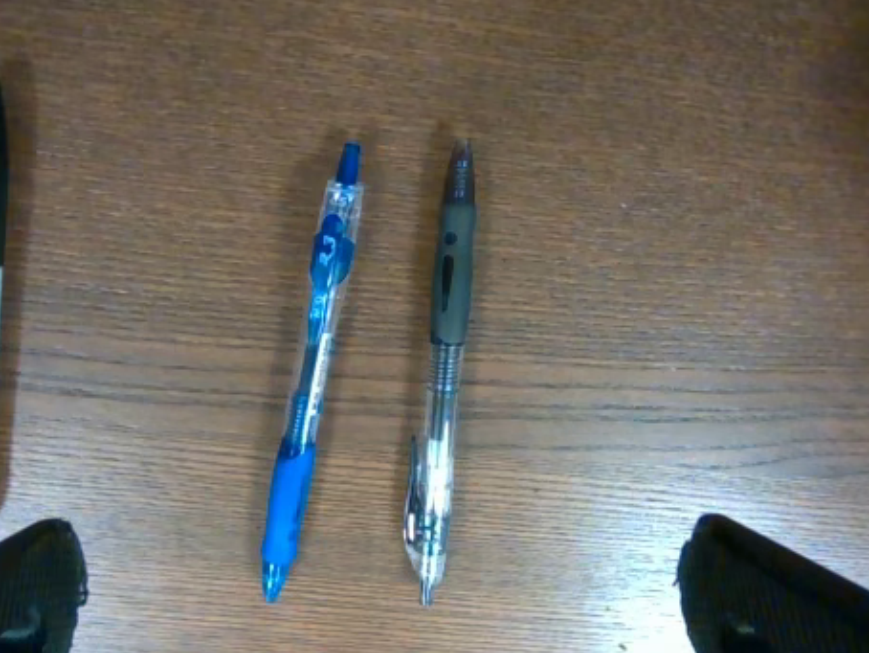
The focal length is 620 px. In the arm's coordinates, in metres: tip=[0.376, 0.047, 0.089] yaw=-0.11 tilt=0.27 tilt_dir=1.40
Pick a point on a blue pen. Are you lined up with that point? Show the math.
Blue pen: at (343, 192)
Where the gripper would land: (382, 379)
Gap right in the picture: about -0.011 m
Gap up in the picture: about 0.056 m
Picture right, in the arm's axes = (cos(yaw), sin(yaw)) = (cos(-0.11), sin(-0.11)) = (0.994, -0.110)
Picture up, in the arm's axes = (-sin(yaw), cos(yaw)) = (0.110, 0.994)
Move = gap right * picture right + gap up * picture up = -0.011 * (0.994, -0.110) + 0.056 * (0.110, 0.994) = (-0.005, 0.057) m
New position = tip + move = (0.376, 0.047) + (-0.005, 0.057) = (0.371, 0.104) m
Distance to move = sqrt((-0.005)^2 + 0.057^2) = 0.057 m
Lined up (within 0.02 m)? 0.057 >= 0.02, so no
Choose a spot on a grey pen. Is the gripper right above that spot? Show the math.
Grey pen: at (433, 447)
Where the gripper would land: (382, 379)
Gap right in the picture: about 0.015 m
Gap up in the picture: about -0.019 m
Picture right, in the arm's axes = (cos(yaw), sin(yaw)) = (cos(-0.11), sin(-0.11)) = (0.994, -0.110)
Picture up, in the arm's axes = (-sin(yaw), cos(yaw)) = (0.110, 0.994)
Move = gap right * picture right + gap up * picture up = 0.015 * (0.994, -0.110) + (-0.019) * (0.110, 0.994) = (0.013, -0.021) m
New position = tip + move = (0.376, 0.047) + (0.013, -0.021) = (0.389, 0.026) m
Distance to move = sqrt(0.013^2 + (-0.021)^2) = 0.025 m
Lined up (within 0.02 m)? 0.025 >= 0.02, so no
